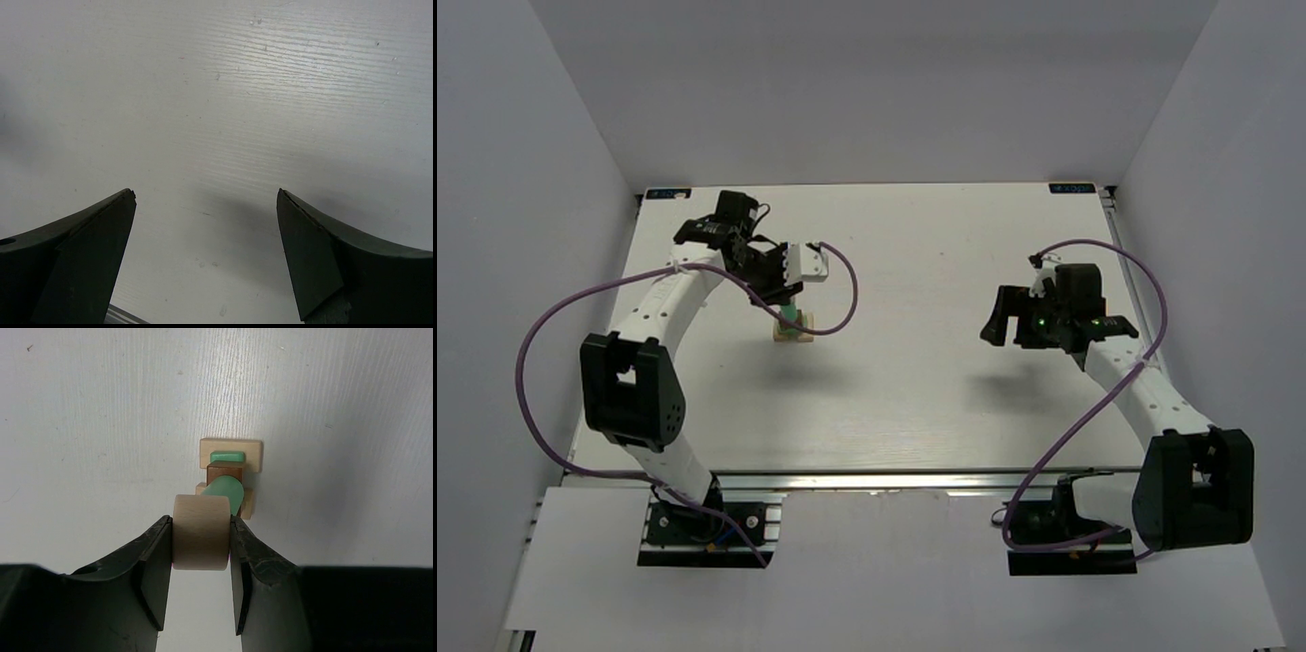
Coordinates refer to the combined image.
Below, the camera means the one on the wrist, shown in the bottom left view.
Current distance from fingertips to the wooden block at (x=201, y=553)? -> Around 0.8 inches.
